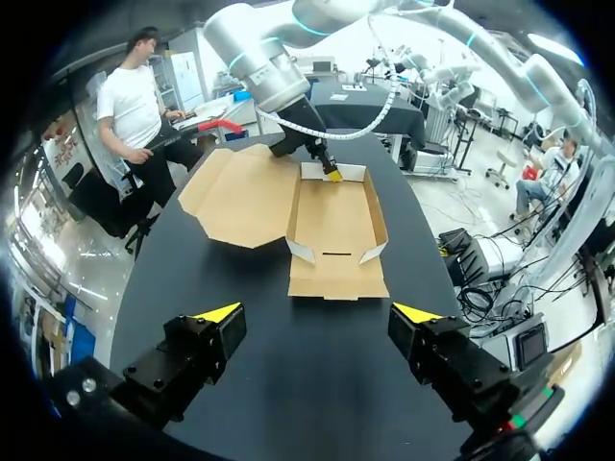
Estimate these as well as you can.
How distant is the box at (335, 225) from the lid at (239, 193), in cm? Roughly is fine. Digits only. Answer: 17
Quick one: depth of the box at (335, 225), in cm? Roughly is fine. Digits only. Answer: 35
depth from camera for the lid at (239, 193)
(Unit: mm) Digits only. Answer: 308
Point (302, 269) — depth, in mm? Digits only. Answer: 289
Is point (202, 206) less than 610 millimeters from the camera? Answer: Yes.
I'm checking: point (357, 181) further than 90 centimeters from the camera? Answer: No.
